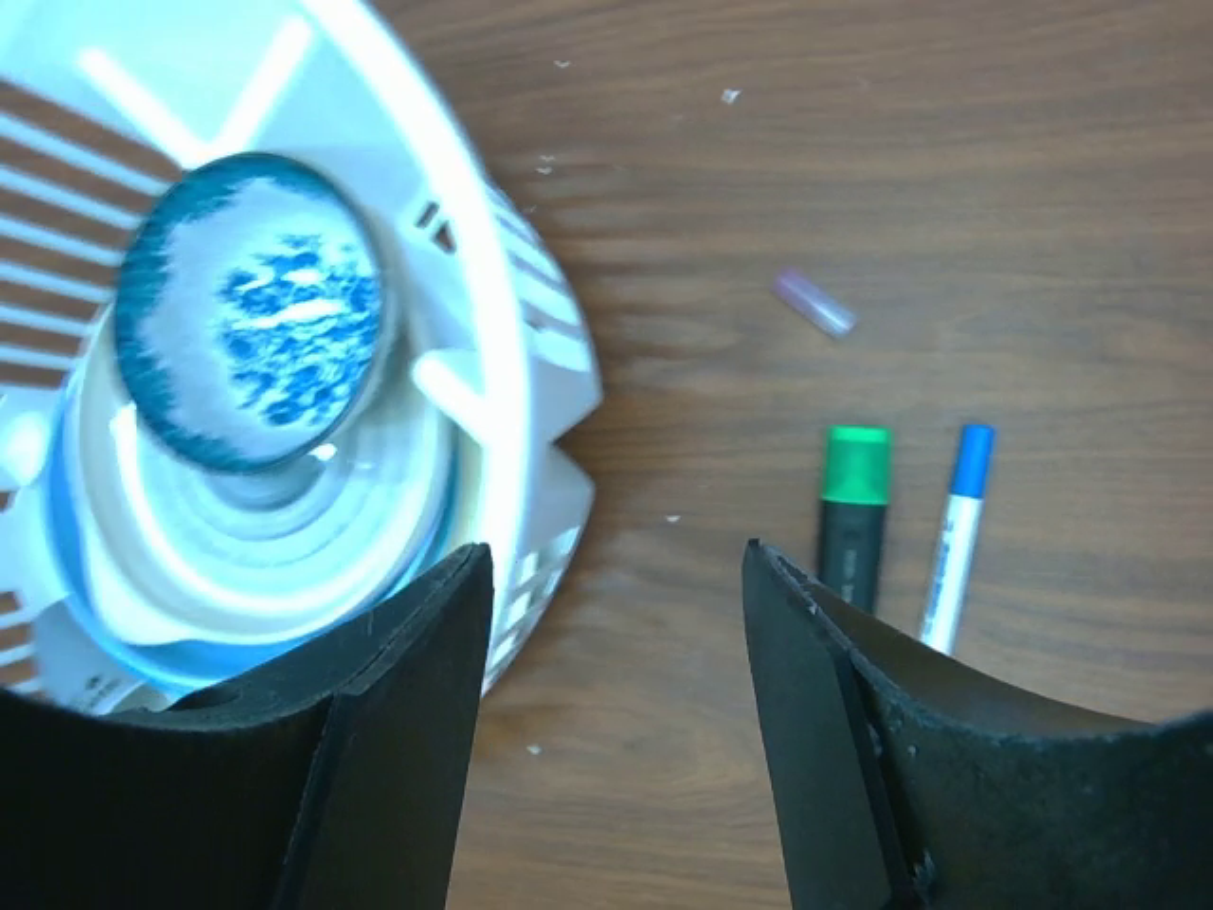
Q1. Along the viewing direction, how far away is the bright green pen cap located at [857, 474], in centimetres?
A1. 31.5cm

Q2. What is the true 3D distance from the blue cap located at [975, 455] to the bright green pen cap located at [857, 474], in centimetres?
A2. 4.8cm

Q3. How much is the width of the bright green pen cap located at [857, 474], in centimetres?
A3. 2.6cm

